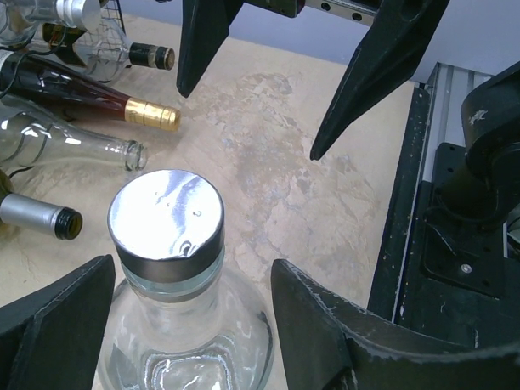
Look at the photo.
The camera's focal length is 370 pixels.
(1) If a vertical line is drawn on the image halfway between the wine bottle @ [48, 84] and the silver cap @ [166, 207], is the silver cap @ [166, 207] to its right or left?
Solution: right
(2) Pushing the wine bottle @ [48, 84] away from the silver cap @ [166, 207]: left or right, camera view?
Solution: left
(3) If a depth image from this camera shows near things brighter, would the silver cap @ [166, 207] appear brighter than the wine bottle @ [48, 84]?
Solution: yes
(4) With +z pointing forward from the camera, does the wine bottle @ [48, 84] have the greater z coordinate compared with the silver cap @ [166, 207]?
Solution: yes
